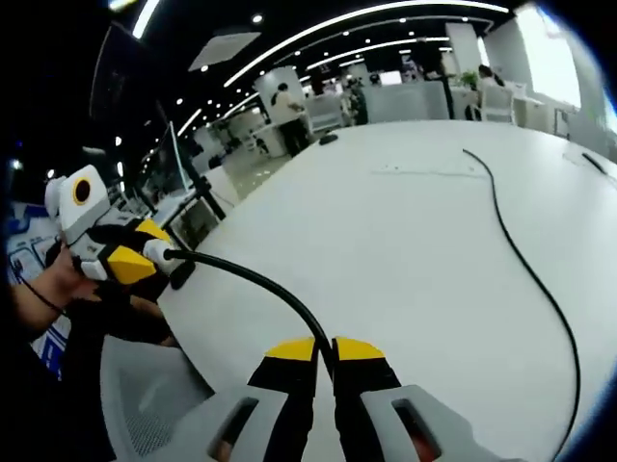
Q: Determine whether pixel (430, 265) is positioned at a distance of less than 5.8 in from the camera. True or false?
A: False.
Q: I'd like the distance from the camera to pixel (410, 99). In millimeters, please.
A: From the lens, pixel (410, 99) is about 790 mm away.
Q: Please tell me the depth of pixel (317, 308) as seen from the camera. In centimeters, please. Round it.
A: Looking through the camera, pixel (317, 308) is about 27 cm away.
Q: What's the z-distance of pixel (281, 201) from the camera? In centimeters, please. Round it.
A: The estimated depth of pixel (281, 201) from the camera is 57 cm.
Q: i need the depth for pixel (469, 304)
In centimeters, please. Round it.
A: Along the camera's viewing axis, pixel (469, 304) is 18 cm out.
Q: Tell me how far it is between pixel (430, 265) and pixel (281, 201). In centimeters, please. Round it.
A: In the real scene, pixel (430, 265) and pixel (281, 201) are separated by 43 cm, point to point.
